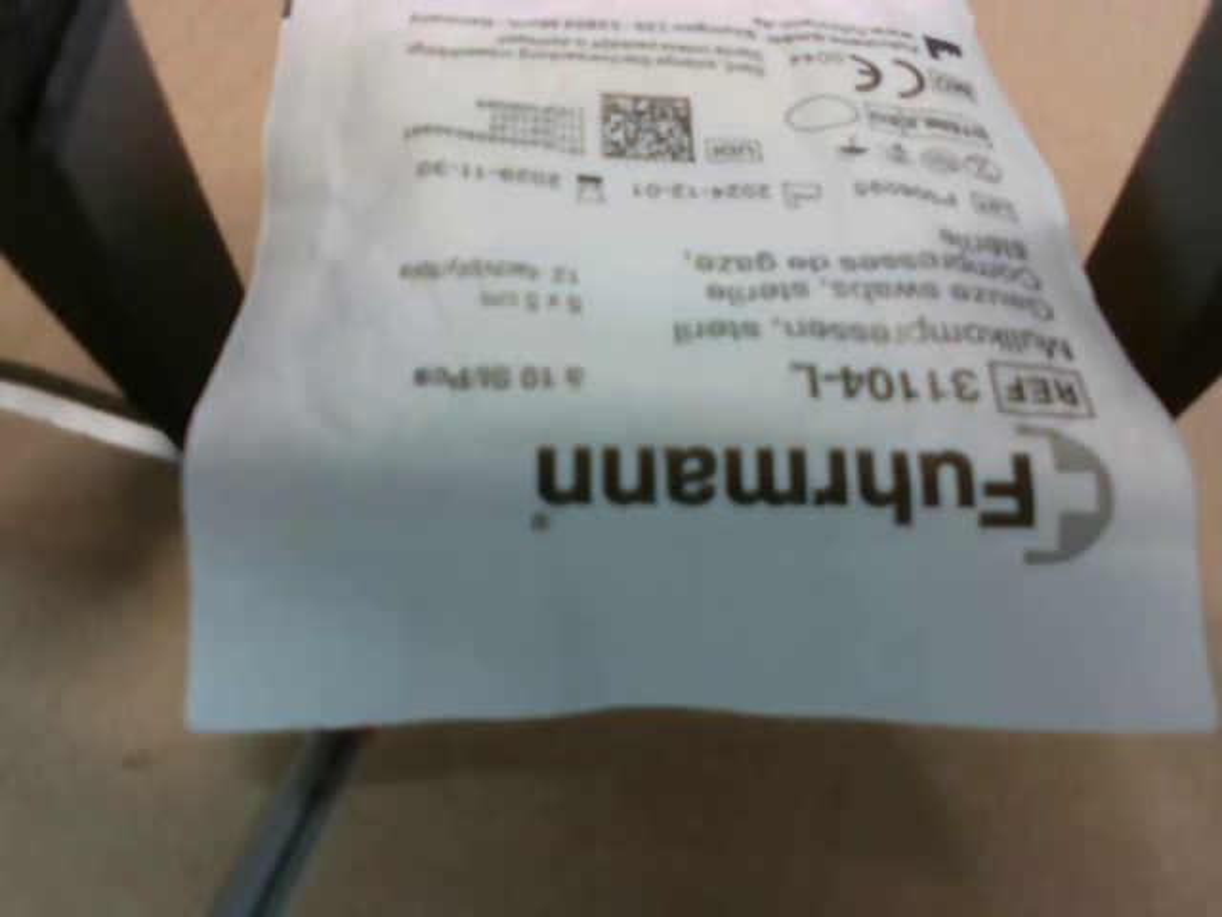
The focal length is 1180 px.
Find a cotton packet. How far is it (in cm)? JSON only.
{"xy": [669, 383], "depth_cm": 8.6}
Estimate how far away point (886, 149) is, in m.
0.104
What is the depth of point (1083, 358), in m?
0.092
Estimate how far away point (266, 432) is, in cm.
8.3
